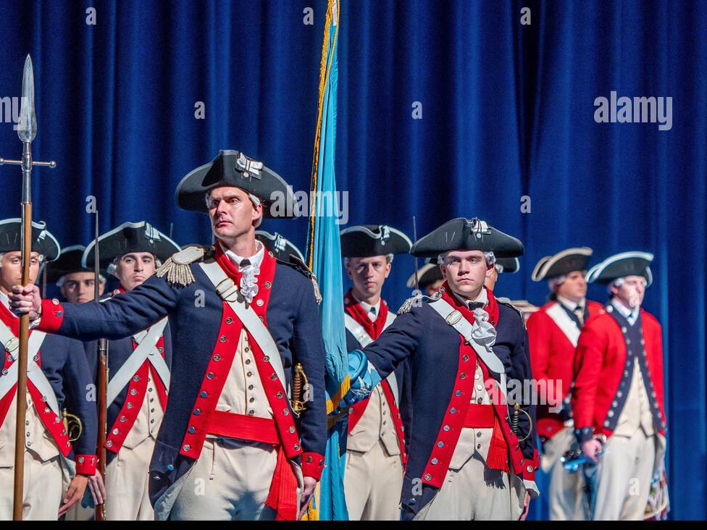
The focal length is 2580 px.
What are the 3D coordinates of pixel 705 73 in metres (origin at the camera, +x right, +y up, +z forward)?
(1.59, 0.87, 11.72)

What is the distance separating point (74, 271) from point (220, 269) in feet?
6.74

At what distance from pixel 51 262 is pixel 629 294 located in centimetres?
249

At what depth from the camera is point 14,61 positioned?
11.0 m

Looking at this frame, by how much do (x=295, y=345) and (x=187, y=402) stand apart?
0.51 meters

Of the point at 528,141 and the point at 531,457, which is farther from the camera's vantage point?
the point at 528,141

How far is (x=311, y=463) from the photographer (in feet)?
28.3

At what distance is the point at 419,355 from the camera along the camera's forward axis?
9877 millimetres

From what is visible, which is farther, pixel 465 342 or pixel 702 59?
pixel 702 59

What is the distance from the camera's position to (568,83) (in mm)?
11495

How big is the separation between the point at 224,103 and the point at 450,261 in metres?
1.49

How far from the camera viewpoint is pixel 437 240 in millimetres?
10460

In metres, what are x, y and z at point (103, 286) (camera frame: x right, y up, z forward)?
(-1.05, -0.09, 10.88)

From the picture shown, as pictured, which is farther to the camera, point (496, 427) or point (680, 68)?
point (680, 68)

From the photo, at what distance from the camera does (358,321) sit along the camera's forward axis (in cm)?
1074

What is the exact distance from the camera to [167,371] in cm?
1050

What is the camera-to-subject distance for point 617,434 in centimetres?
1109

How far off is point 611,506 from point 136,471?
2.06 meters

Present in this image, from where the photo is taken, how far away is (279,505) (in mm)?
8545

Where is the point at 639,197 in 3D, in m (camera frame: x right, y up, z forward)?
(1.28, 0.30, 11.57)

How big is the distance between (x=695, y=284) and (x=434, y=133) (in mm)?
1377
